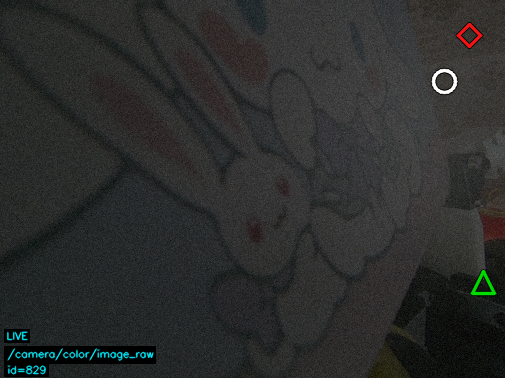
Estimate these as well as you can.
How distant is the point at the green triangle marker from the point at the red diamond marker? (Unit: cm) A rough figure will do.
58

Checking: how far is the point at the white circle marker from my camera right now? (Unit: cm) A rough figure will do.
57

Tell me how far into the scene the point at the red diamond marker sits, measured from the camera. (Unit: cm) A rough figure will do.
54

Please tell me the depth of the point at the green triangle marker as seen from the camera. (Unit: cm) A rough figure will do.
13

